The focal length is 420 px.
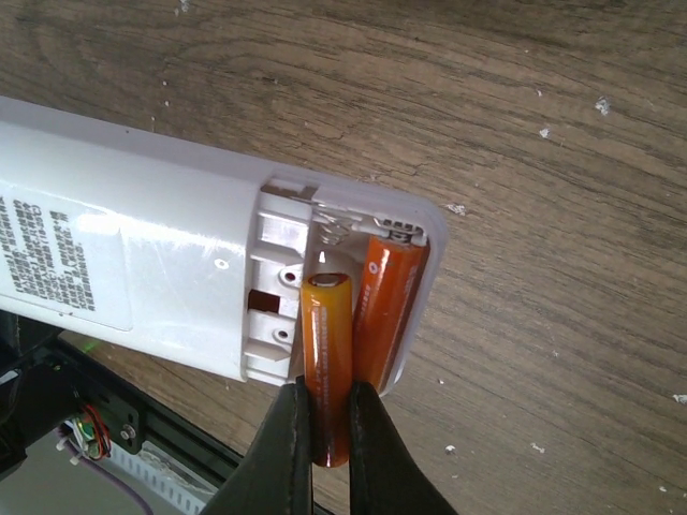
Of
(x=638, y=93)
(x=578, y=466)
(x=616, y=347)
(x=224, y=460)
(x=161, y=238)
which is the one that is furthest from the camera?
(x=224, y=460)

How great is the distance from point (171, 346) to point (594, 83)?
0.189 metres

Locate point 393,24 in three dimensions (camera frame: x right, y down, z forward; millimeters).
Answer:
(25, -111, 197)

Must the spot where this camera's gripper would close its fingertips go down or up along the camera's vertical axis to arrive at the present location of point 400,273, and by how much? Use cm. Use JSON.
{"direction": "up", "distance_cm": 3.1}

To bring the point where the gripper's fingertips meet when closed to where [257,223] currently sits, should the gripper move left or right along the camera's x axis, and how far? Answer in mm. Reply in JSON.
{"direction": "left", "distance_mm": 17}

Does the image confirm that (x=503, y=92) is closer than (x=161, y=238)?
No

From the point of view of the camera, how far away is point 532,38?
0.177m

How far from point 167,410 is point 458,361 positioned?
0.276m

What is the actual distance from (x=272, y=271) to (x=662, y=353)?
20.7 centimetres

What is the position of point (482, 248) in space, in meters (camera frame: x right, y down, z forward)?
(0.073, -0.005, 0.215)

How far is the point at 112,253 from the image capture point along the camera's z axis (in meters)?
0.084

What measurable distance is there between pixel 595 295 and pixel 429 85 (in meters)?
0.129

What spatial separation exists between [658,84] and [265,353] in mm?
184

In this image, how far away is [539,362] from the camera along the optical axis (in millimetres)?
223

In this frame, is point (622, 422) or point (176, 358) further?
point (622, 422)

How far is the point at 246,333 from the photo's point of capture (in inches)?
3.59

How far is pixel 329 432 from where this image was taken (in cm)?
8.7

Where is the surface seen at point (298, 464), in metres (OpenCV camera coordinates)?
(-0.007, 0.032, 0.064)

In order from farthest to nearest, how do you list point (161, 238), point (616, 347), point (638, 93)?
point (616, 347), point (638, 93), point (161, 238)

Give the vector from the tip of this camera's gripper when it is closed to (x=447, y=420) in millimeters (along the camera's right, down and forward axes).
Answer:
(64, 67, 164)

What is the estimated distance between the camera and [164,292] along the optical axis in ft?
0.286

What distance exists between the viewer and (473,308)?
228mm

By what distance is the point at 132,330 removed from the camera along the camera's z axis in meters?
0.096

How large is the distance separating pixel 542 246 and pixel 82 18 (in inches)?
12.37

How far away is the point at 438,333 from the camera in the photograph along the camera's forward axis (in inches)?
9.52

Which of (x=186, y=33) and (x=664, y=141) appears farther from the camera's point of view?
(x=186, y=33)

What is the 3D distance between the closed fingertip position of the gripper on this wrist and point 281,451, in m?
0.034
